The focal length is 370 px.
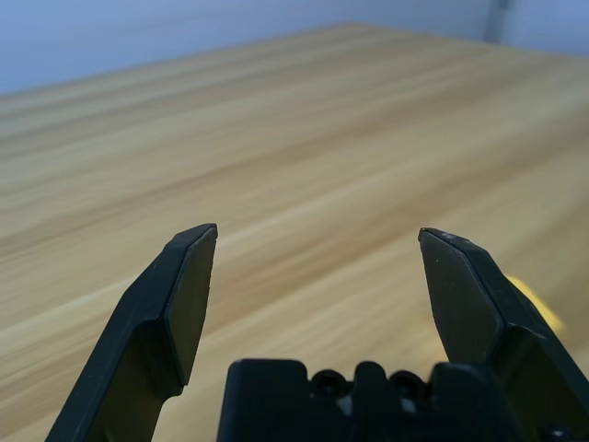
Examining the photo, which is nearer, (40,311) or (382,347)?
(382,347)

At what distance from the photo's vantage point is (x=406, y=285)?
268 mm

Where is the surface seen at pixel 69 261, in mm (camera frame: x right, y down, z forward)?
(-204, 35, 331)

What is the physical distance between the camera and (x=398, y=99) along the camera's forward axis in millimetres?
567

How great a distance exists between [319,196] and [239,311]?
156 mm

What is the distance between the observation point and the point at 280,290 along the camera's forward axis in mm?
278

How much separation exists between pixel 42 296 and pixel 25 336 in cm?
4.0

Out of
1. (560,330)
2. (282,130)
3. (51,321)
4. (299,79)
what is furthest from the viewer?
(299,79)

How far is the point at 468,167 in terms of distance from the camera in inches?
15.32

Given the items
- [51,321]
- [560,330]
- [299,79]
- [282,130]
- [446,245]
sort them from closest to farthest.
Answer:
[446,245] < [560,330] < [51,321] < [282,130] < [299,79]

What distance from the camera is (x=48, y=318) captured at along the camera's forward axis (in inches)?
10.93

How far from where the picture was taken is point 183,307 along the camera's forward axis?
88 mm

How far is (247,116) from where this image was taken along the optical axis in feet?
1.890

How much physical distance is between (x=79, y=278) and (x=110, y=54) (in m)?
0.635

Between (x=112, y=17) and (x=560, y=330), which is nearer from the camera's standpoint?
(x=560, y=330)

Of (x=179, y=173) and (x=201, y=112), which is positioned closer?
(x=179, y=173)

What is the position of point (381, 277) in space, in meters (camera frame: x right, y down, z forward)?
(0.067, 0.042, 0.278)

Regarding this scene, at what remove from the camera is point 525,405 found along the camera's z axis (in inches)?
2.96

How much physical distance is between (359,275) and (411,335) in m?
0.062

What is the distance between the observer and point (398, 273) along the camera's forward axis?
27.8 cm

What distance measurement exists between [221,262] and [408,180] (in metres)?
0.209

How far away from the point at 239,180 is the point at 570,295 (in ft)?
1.035

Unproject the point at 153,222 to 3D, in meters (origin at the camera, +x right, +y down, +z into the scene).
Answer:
(-0.140, 0.000, 0.367)
